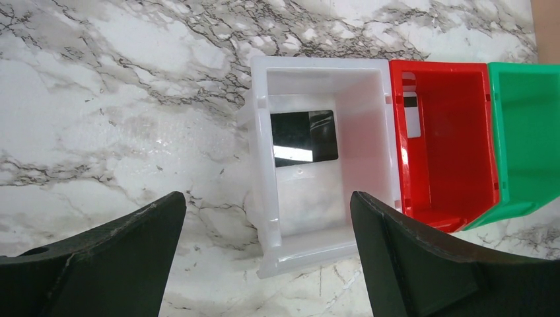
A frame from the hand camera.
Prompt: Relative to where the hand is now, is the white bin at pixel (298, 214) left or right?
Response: Right

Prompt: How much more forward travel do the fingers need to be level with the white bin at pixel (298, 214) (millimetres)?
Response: About 67mm

